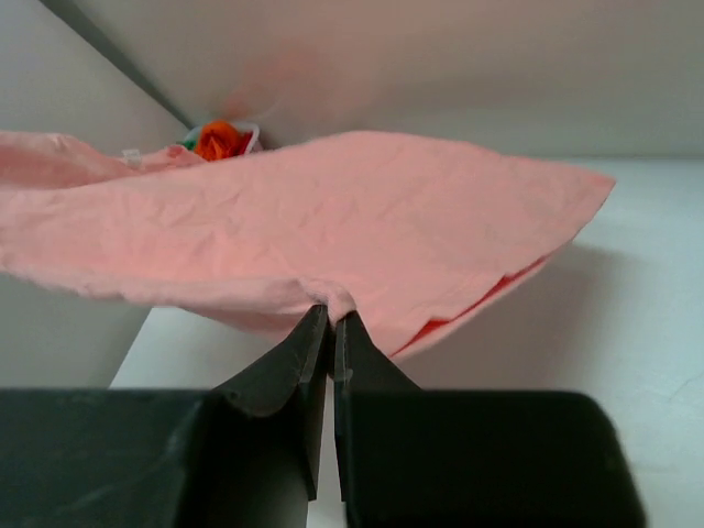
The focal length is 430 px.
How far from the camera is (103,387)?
3.106 ft

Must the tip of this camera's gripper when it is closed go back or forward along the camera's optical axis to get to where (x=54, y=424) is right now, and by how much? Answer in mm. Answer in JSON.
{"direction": "back", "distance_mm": 116}

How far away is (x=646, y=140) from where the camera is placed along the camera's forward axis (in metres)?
0.537

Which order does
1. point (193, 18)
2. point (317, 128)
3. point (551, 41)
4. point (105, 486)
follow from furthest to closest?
point (317, 128)
point (193, 18)
point (551, 41)
point (105, 486)

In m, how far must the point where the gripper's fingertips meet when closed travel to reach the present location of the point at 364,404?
0.110

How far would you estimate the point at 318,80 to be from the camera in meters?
0.678

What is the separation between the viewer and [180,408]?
0.113 feet

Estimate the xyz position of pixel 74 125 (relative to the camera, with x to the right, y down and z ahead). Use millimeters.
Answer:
(-534, -278, 818)

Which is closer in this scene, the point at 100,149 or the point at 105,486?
the point at 105,486

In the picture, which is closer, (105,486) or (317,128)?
(105,486)

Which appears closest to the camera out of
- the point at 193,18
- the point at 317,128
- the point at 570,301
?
the point at 570,301

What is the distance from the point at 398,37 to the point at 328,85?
0.164 meters

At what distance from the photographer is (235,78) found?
76.0cm

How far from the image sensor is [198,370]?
79.9 centimetres

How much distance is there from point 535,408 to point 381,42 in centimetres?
61.2

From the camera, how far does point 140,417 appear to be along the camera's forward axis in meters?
0.034

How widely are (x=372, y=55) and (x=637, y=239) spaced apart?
417 millimetres

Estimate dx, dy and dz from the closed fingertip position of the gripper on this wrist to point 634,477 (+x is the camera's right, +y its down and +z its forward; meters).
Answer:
(0.288, 0.191, 0.276)

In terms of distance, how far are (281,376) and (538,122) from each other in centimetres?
60.1

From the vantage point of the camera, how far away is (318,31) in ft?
1.919

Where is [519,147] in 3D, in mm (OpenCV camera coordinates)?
(248, -182, 634)

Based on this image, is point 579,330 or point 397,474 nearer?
point 397,474

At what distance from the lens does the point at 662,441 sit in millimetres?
428

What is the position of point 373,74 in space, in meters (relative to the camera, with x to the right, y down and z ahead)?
(0.030, -0.283, 0.617)

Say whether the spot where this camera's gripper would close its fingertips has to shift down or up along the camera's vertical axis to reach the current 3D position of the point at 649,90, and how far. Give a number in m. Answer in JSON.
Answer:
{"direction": "up", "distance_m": 0.217}

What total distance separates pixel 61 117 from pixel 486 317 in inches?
32.93

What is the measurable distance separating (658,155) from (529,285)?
23.4 centimetres
